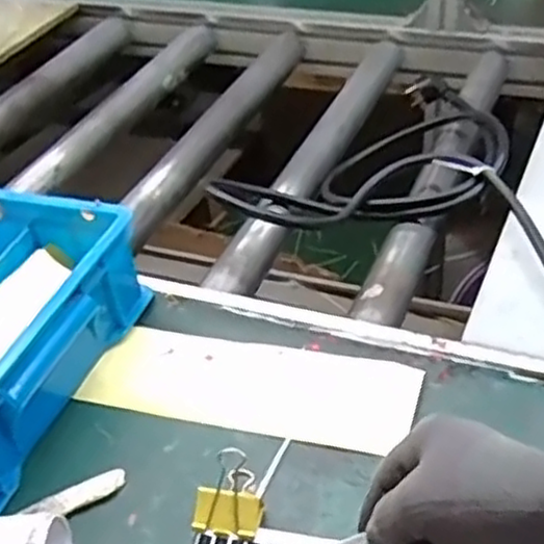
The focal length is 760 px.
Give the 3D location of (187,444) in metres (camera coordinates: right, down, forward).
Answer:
(-0.059, 0.121, 0.519)

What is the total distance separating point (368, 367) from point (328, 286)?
0.503 m

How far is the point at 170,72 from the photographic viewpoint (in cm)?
112.7

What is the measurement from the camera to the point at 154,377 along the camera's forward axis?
57.2 centimetres

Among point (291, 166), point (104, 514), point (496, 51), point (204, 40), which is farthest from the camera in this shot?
point (204, 40)

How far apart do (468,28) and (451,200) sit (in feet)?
1.394

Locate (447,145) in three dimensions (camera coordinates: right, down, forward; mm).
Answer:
(208, -147, 908)

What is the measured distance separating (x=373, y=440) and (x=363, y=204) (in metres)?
0.311

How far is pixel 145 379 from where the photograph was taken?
571 mm

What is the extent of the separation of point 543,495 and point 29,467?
0.353m

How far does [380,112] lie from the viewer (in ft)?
3.746

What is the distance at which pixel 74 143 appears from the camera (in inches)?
37.40

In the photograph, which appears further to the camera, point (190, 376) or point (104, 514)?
point (190, 376)

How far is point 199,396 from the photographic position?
55.6 cm

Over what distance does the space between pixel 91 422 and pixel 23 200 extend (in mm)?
195

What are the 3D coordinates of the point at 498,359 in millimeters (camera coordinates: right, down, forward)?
(179, 69, 584)

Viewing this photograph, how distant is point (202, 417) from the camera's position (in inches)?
21.45

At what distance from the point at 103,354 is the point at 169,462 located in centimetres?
12.0

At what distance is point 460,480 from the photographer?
1.128 feet

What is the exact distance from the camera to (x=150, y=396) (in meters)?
0.559

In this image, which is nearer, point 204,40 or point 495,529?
point 495,529

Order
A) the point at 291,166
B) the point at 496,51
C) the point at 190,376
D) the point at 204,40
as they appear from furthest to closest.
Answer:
the point at 204,40, the point at 496,51, the point at 291,166, the point at 190,376
